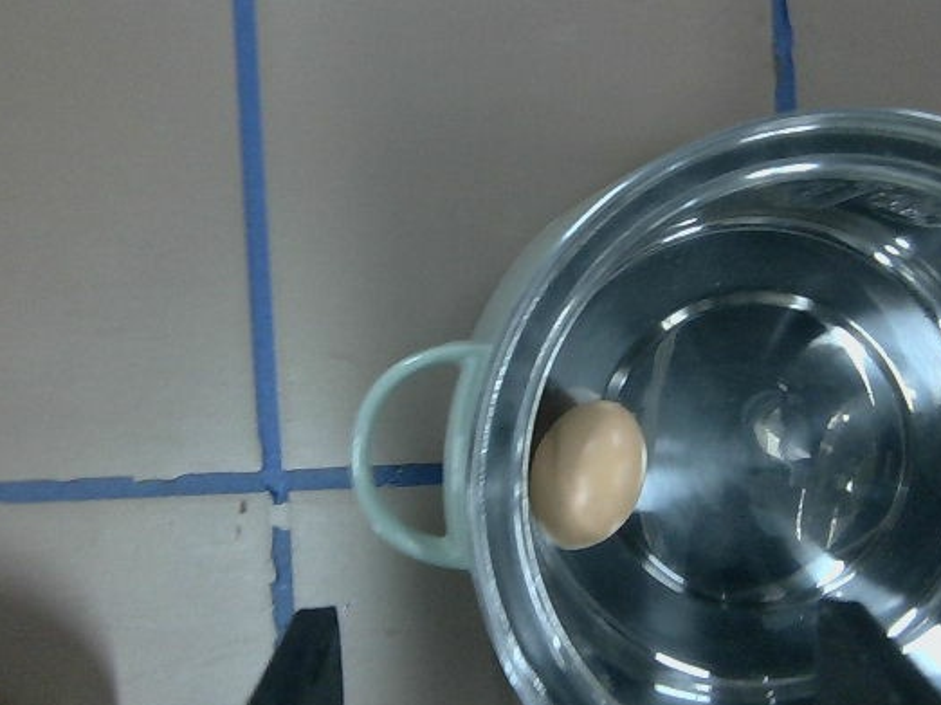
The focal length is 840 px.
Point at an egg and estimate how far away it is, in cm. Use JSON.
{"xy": [588, 464], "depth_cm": 30.8}
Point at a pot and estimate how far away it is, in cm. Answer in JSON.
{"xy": [824, 302], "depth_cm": 35.3}
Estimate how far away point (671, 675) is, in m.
0.33
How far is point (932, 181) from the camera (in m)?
0.27
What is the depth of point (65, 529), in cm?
37.5
